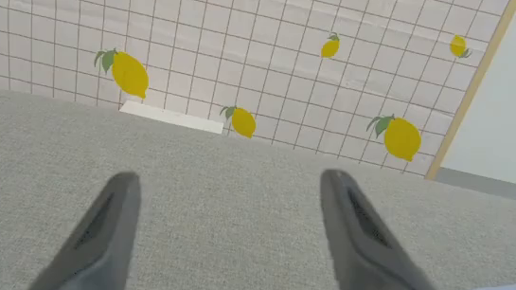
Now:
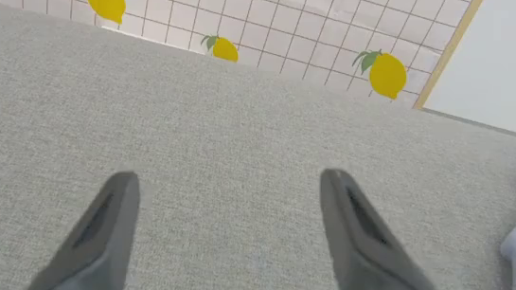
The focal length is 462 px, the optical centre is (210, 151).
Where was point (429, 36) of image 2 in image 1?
[440, 100]
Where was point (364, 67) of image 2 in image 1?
[379, 131]
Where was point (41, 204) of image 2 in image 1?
out of view
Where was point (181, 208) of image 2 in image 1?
out of view
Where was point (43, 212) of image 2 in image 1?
out of view
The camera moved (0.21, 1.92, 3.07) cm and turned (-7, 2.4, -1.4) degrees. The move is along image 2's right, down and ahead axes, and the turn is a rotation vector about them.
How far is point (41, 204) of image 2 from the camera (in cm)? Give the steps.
Match in image 1: out of view, so can't triangulate
Estimated depth ~ 22.8 cm
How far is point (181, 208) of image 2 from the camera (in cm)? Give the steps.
Match in image 1: out of view, so can't triangulate
Estimated depth ~ 24.6 cm
